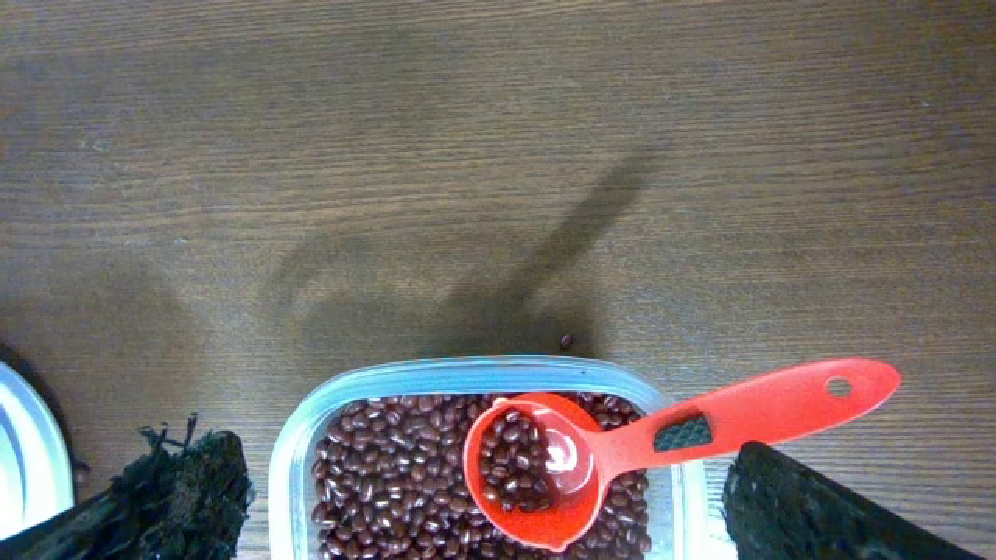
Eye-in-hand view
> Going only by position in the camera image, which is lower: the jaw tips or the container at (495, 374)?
The jaw tips are lower in the camera image.
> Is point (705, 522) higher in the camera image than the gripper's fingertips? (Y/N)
N.
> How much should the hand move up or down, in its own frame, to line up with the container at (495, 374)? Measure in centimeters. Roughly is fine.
It's 4 cm down.
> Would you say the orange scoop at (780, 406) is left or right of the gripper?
Right, as far as I can tell.
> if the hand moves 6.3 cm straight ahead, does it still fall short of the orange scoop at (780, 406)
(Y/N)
N
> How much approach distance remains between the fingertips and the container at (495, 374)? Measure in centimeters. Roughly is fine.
Estimated 8 cm.
